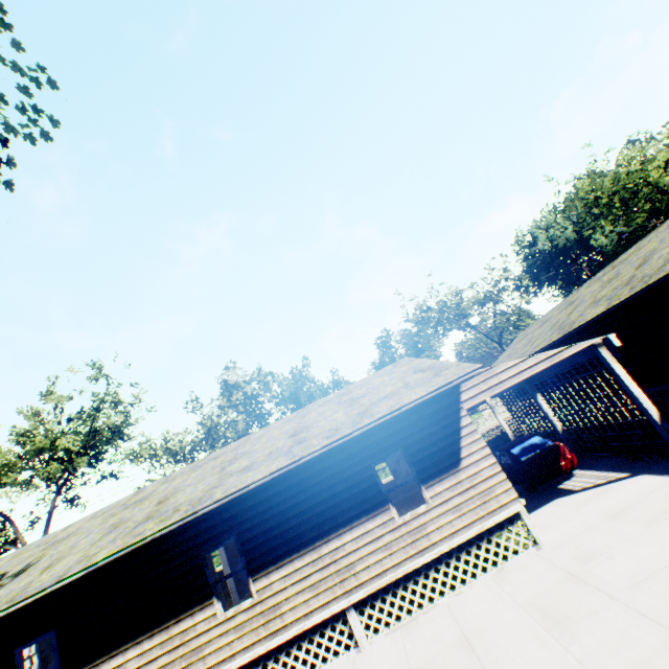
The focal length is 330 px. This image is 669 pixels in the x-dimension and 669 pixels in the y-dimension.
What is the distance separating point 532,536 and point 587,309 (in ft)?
34.6

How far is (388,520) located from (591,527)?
4873 millimetres

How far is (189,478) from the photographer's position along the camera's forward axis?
11836 mm

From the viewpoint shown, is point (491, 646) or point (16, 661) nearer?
point (491, 646)

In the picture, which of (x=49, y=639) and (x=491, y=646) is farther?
(x=49, y=639)

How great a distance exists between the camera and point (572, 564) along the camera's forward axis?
23.3 ft

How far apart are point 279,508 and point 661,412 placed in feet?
51.3

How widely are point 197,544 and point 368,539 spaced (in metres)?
4.55

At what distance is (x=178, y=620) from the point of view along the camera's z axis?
27.4 ft

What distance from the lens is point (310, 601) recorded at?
8.29 metres

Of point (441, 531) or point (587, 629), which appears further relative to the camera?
point (441, 531)

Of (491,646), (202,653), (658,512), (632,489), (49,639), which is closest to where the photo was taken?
(491,646)

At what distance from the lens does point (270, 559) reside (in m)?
8.66

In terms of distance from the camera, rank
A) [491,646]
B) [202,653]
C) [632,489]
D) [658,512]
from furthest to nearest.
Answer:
[632,489] > [202,653] > [658,512] > [491,646]

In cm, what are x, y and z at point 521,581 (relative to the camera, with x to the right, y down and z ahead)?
(415, 549, 743)

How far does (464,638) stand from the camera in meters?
6.58

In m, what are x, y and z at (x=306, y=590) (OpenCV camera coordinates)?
(-0.69, 6.40, 8.38)

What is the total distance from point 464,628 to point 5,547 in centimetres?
3087

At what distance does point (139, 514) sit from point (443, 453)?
9.20 metres

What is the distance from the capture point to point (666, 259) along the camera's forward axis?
10.8 m

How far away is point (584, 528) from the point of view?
324 inches

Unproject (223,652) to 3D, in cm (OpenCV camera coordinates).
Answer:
(-269, 768, 807)

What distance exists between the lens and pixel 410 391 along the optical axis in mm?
9367
